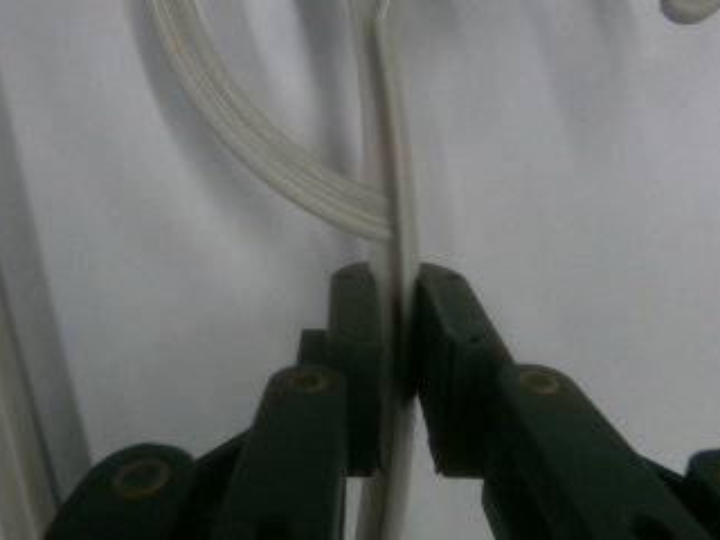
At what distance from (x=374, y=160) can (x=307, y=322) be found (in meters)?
0.04

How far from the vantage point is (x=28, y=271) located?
10.8 cm

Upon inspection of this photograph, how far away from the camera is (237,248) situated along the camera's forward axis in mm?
116

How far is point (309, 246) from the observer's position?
4.51 inches

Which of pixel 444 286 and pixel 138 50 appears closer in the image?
pixel 444 286

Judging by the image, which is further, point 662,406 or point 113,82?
point 662,406

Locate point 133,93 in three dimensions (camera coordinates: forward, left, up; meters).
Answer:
(0.112, 0.053, 0.041)

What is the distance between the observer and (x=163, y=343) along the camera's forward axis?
0.370 feet

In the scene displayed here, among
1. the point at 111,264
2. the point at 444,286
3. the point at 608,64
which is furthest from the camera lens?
the point at 608,64

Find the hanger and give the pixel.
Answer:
(390, 226)

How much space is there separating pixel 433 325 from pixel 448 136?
61 mm

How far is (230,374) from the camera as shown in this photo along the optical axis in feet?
0.38

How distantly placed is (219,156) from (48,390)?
0.07m

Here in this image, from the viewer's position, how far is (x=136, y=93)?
0.368 ft

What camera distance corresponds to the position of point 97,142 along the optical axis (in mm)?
111

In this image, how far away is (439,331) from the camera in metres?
0.08

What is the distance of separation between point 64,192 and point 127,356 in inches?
1.58

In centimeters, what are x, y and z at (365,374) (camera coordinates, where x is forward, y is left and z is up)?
(7.1, -0.1, -1.5)
